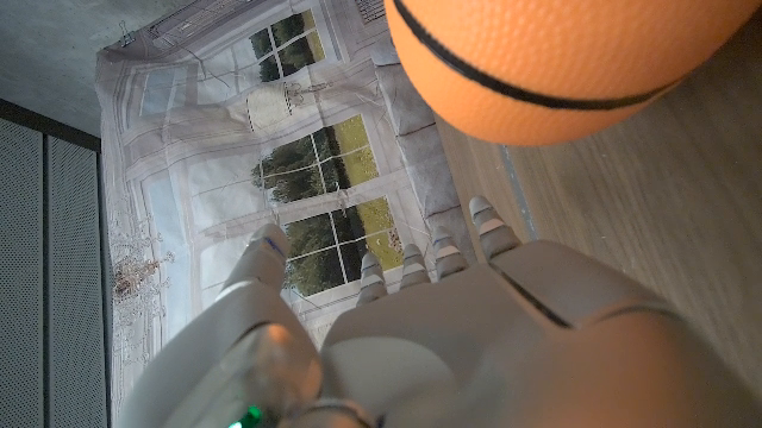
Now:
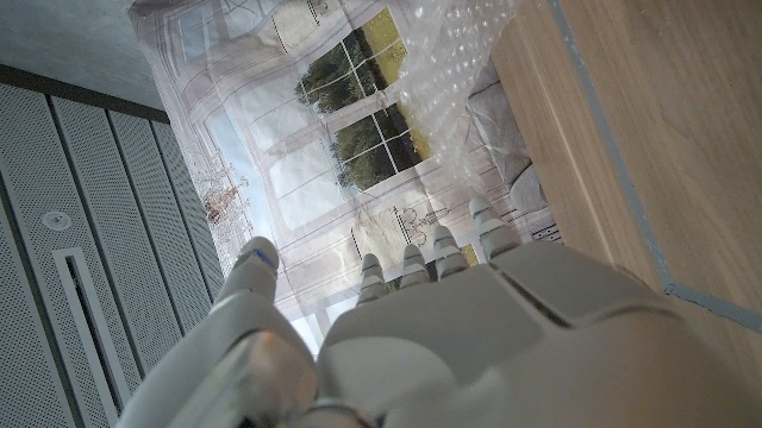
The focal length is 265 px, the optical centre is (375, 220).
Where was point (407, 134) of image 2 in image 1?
[363, 241]
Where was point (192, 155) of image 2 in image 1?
[117, 213]
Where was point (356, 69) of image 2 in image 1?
[321, 164]
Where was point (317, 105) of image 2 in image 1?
[272, 191]
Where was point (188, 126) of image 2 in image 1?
[122, 181]
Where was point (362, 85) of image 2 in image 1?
[325, 180]
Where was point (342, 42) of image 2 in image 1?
[311, 135]
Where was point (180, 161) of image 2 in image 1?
hidden
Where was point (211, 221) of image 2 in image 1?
[117, 295]
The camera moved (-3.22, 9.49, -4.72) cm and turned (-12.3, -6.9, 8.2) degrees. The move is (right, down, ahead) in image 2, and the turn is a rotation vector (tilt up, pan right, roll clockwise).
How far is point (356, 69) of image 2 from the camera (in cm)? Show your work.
Match in image 1: (321, 164)
Lens distortion: small, but non-square pixels can throw off triangulation
Estimated depth: about 61.6 cm
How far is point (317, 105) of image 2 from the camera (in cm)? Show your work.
Match in image 1: (272, 191)
Lens distortion: small, but non-square pixels can throw off triangulation
Estimated depth: about 61.8 cm
